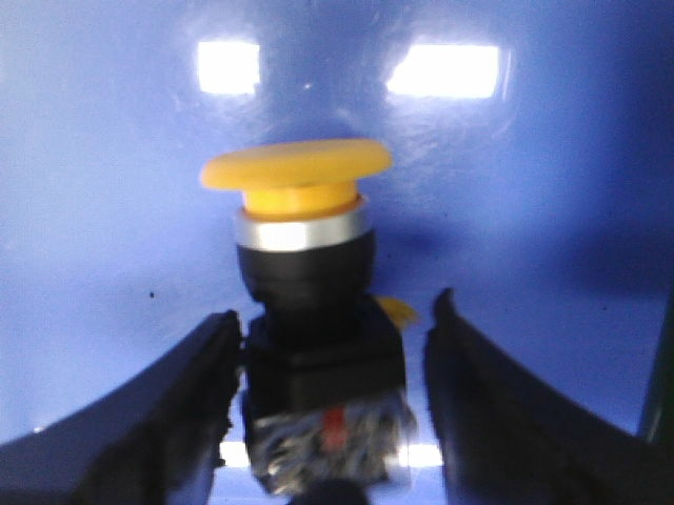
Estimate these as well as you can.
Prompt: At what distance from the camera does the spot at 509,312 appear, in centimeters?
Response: 14.9

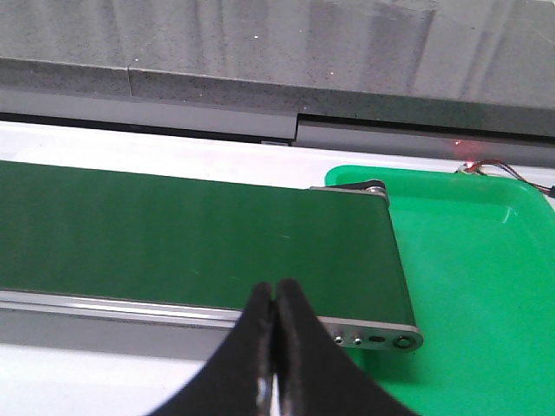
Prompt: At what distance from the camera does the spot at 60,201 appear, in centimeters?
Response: 38.0

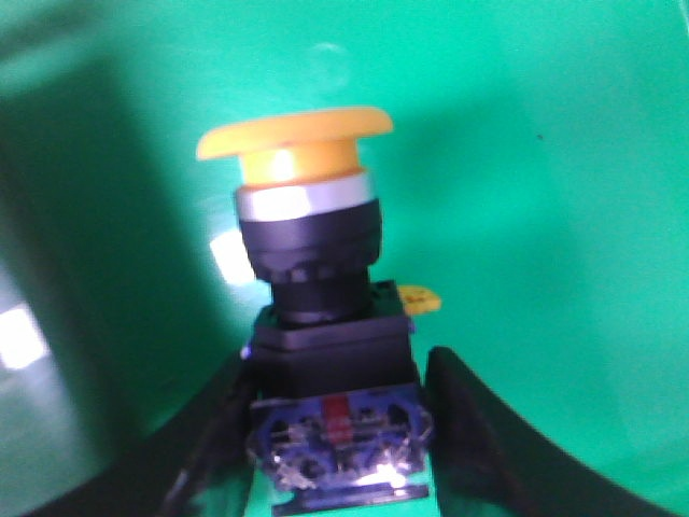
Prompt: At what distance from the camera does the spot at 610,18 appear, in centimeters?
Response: 18.1

